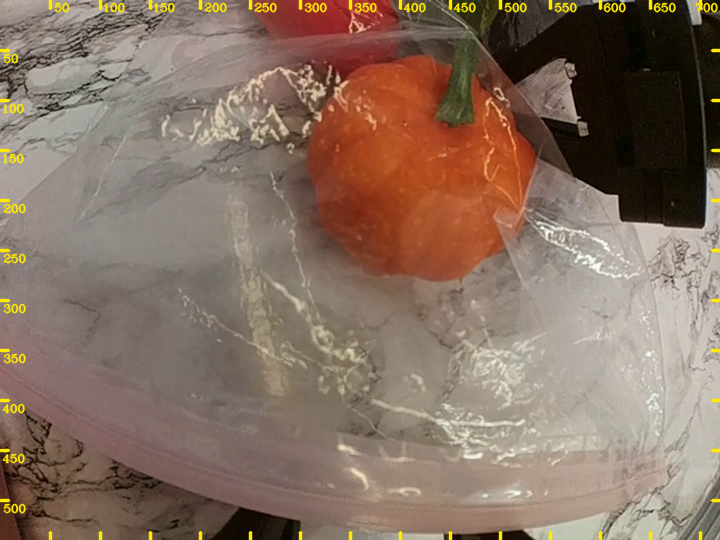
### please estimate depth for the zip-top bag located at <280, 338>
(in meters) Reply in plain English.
The zip-top bag located at <280, 338> lies at roughly 0.127 meters from the camera.

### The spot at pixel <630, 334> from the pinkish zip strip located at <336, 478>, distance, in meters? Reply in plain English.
The estimated distance from the pinkish zip strip located at <336, 478> to the spot at pixel <630, 334> is 0.186 meters.

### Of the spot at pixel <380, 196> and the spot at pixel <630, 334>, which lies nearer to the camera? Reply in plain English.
Looking at the spot at pixel <380, 196> and the spot at pixel <630, 334>, what sits nearer the lens is the spot at pixel <380, 196>.

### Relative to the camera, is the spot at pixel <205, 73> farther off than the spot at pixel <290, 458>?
yes

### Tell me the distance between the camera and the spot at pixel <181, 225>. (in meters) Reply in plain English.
Measured from the camera, the spot at pixel <181, 225> is 0.125 meters away.

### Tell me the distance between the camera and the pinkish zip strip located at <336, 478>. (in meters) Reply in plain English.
Seen from the camera, the pinkish zip strip located at <336, 478> lies at a depth of 0.118 meters.

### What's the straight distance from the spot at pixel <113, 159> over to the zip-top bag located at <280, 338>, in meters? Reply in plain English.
The Euclidean distance from the spot at pixel <113, 159> to the zip-top bag located at <280, 338> measures 0.097 meters.

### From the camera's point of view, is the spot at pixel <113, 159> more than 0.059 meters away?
yes

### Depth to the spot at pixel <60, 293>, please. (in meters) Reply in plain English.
Along the camera's viewing axis, the spot at pixel <60, 293> is 0.104 meters out.

